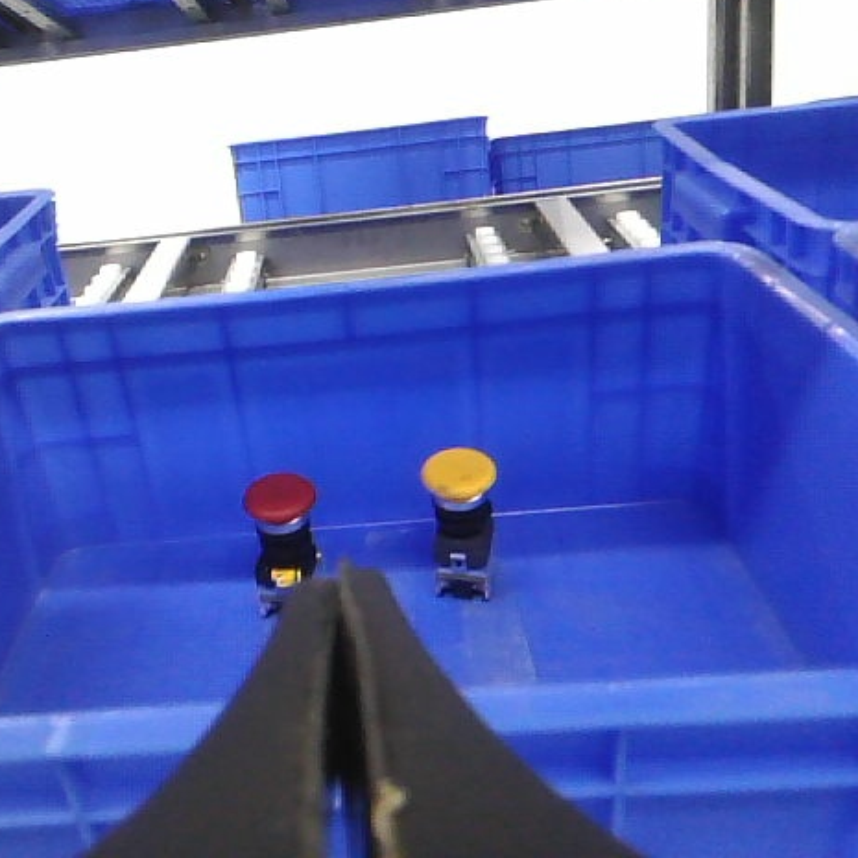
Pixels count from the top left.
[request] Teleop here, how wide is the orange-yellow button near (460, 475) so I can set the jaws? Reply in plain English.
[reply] Something like 38 millimetres.
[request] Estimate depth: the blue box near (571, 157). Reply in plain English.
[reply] That's 1821 millimetres.
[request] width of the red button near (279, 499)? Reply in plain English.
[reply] About 38 millimetres across.
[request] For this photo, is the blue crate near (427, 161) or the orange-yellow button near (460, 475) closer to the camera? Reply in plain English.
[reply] The orange-yellow button is closer to the camera.
